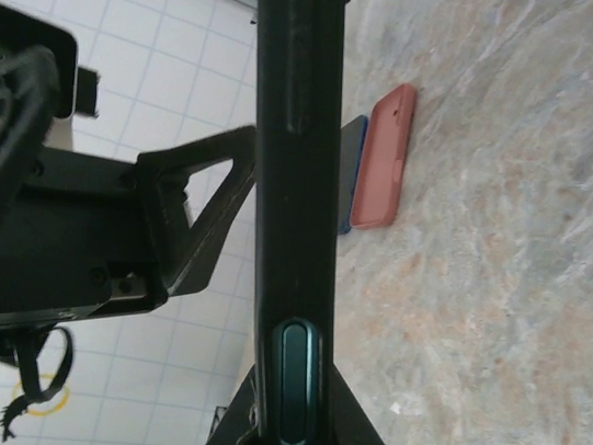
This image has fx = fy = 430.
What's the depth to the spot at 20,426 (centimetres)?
65.7 cm.
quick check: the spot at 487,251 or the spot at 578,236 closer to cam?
The spot at 578,236.
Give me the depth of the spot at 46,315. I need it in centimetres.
14.6 cm.
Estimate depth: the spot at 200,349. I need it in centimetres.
75.8 cm.
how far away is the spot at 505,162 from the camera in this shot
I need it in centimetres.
30.1 cm.
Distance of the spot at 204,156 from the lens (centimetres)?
17.0 cm.
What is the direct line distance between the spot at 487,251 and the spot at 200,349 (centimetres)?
59.0 cm.
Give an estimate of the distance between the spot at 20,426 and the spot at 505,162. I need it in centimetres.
77.5 cm.
